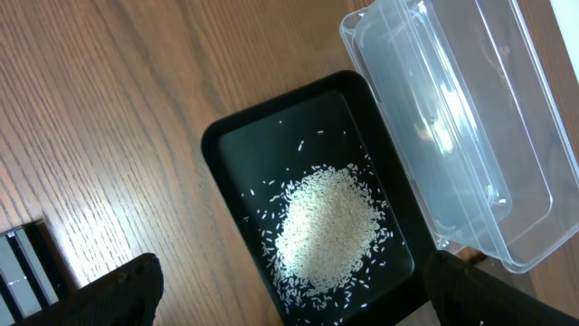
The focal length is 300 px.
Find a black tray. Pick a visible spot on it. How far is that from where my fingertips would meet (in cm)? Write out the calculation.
Where the fingertips would meet: at (289, 267), depth: about 9.5 cm
Black tray: at (251, 140), depth: about 31.2 cm
Ahead = object depth - fingertip depth = 31.2 - 9.5 = 21.7 cm
Right of the fingertips: about -4.2 cm
Down from the fingertips: about -5.8 cm
Distance = sqrt(ahead^2 + right^2 + down^2) = sqrt(21.7^2 + (-4.2)^2 + (-5.8)^2) = 22.9 cm
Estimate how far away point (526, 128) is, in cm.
32.6
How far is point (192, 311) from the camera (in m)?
0.29
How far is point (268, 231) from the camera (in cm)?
31.4
